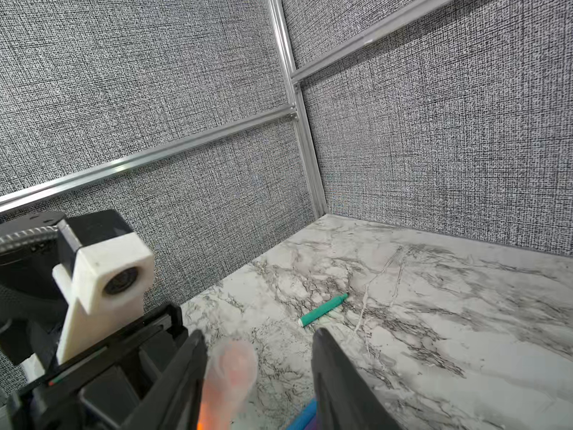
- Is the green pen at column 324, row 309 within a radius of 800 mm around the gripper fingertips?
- Yes
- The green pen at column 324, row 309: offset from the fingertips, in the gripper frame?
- 122 mm right / 290 mm down / 282 mm forward
